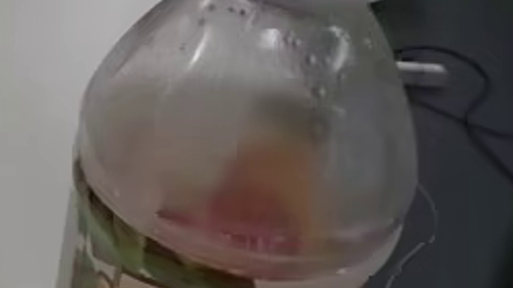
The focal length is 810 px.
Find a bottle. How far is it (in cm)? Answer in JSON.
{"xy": [229, 184], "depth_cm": 13.4}
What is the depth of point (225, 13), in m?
0.134
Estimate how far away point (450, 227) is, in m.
1.858
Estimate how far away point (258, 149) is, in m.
0.134
